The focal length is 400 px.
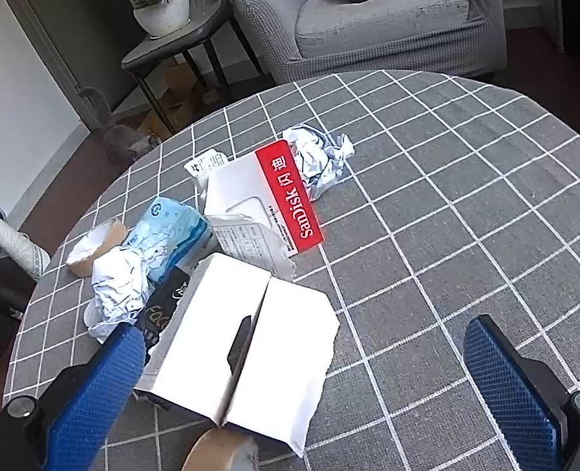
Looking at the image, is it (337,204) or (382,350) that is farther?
(337,204)

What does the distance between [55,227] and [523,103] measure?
72.72 inches

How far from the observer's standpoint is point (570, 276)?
6.37 inches

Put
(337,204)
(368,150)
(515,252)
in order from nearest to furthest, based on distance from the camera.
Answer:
(515,252)
(337,204)
(368,150)

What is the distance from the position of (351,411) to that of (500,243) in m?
0.12

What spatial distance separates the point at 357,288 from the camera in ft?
0.69

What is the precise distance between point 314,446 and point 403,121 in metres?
0.24

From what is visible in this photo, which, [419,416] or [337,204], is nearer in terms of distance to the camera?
[419,416]

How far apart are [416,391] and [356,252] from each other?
9.2 centimetres

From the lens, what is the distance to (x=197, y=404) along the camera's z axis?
0.15 metres

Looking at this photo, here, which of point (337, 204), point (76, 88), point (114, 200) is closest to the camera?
point (337, 204)

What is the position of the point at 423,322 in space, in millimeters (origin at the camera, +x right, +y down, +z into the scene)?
(65, 43, 184)

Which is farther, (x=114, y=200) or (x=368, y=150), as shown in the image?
(x=114, y=200)

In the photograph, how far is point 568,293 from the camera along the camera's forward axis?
158 millimetres

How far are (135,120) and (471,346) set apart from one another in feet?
7.47

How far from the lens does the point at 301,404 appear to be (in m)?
0.16

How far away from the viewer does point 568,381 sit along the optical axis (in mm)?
133

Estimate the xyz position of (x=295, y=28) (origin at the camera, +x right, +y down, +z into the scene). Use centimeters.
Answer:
(1.3, -55.5, 96.7)

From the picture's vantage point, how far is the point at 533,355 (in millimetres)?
148

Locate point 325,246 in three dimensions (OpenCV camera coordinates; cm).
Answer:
(2.2, 0.7, 24.1)

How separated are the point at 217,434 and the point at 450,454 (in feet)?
0.33

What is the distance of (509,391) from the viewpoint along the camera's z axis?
0.260 feet

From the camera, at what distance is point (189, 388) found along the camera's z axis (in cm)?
15.2
